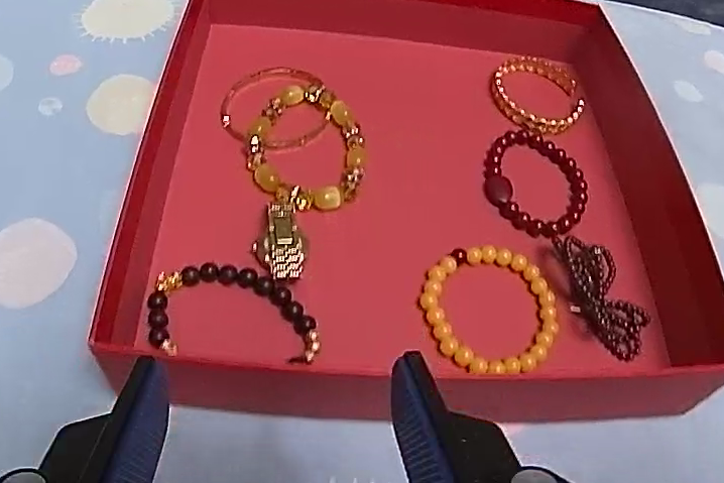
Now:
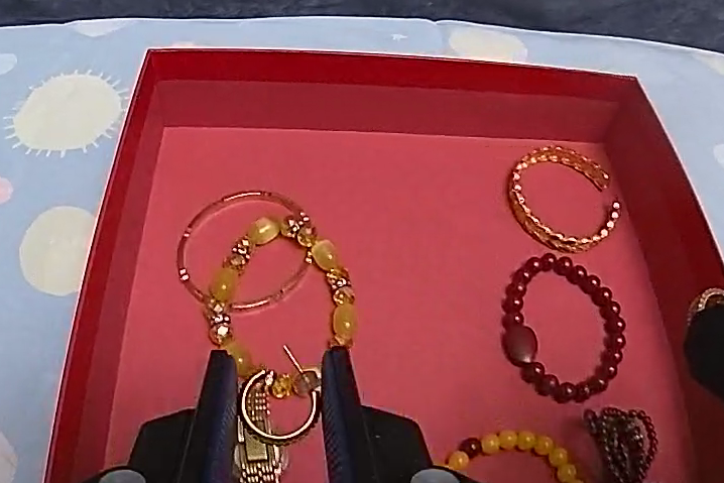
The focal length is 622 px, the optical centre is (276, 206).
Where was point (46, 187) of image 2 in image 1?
[110, 63]
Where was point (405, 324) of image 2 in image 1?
[405, 168]
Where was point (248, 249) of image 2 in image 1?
[280, 105]
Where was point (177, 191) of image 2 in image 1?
[222, 67]
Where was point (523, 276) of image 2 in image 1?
[502, 143]
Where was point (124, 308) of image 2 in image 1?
[177, 140]
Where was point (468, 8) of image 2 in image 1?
out of view
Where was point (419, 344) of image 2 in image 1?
[416, 182]
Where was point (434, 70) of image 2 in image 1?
out of view
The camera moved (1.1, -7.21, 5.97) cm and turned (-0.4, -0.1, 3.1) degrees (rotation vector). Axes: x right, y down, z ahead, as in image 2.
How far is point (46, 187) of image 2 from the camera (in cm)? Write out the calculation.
In image 1: (110, 63)
Lens distortion: too large to triangulate
Depth ≈ 29.0 cm
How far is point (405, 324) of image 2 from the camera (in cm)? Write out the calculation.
In image 1: (405, 168)
Lens distortion: small
Without the rotation = (405, 168) rotated by (0.4, 0.1, -3.1) degrees = (404, 157)
Shift in y = 157 − 324 = -167 px
Pixels from centre = 157 − 206 = -49 px
Depth = (focal length × move down − pixels from centre × move ahead) ÷ shift = (622 × (-7.21) − (-49) × 5.97) ÷ (-167) = (-4484.62 − (-292.53)) ÷ (-167) = -4192.09 ÷ (-167) = 25.1 cm
